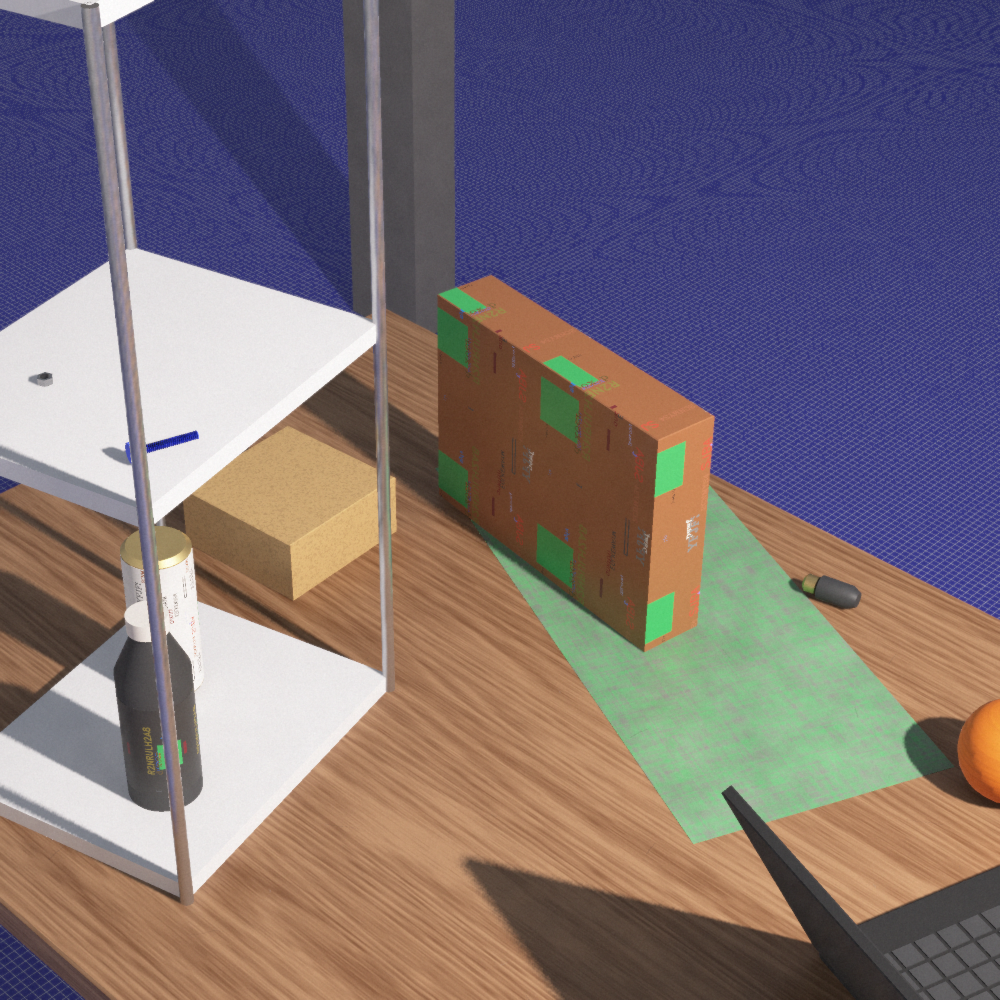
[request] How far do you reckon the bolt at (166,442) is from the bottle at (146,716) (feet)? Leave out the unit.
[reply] 0.8
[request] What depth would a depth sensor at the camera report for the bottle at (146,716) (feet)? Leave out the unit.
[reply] 4.7
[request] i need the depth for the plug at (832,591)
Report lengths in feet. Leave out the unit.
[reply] 5.6
